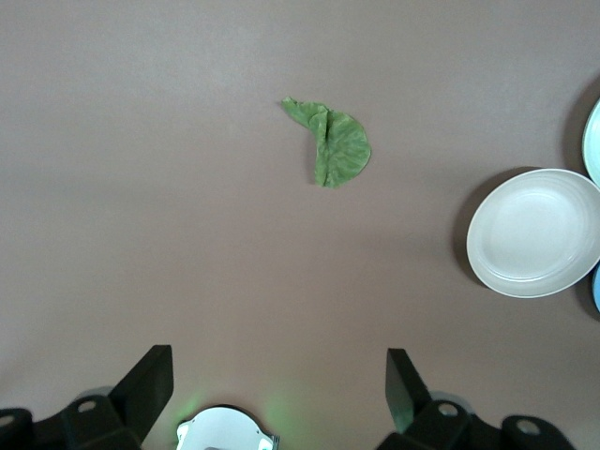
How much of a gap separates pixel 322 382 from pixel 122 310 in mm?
382

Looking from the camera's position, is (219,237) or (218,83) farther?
(219,237)

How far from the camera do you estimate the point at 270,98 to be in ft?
1.69

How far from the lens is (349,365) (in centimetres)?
64.6

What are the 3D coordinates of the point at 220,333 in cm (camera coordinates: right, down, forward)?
(-14.6, 18.5, 64.4)

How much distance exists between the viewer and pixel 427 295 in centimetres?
59.2

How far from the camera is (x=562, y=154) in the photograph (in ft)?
1.67

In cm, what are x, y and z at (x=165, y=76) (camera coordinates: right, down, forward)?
(-19.6, -21.8, 51.5)

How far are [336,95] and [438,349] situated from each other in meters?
0.45

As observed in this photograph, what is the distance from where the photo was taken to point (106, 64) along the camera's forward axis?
0.52 meters

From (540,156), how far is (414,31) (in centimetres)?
24.9

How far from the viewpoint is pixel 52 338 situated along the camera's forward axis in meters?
0.68

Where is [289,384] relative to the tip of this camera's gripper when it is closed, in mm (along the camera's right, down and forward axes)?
(-15, 225, 504)

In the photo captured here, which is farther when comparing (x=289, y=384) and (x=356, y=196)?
(x=289, y=384)

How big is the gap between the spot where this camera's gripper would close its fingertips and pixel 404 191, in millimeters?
427

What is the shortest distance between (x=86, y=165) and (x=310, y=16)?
0.40m

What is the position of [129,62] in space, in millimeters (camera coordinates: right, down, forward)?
(-246, -237, 513)

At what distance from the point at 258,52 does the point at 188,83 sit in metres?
0.11

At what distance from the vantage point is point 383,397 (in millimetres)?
662

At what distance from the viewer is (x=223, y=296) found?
2.037 ft

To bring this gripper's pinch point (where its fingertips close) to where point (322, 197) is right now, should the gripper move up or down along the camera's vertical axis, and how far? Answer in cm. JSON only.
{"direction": "up", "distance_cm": 11.0}

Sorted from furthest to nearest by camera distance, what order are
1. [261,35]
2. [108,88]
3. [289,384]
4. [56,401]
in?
[56,401]
[289,384]
[108,88]
[261,35]

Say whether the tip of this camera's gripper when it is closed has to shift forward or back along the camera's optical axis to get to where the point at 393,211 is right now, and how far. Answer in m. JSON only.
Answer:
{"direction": "forward", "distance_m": 0.388}

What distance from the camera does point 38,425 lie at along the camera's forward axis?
0.350 feet

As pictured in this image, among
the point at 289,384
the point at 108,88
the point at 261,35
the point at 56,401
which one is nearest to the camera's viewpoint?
the point at 261,35

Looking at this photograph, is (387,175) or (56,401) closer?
(387,175)

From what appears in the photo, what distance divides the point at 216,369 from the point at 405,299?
1.203 ft
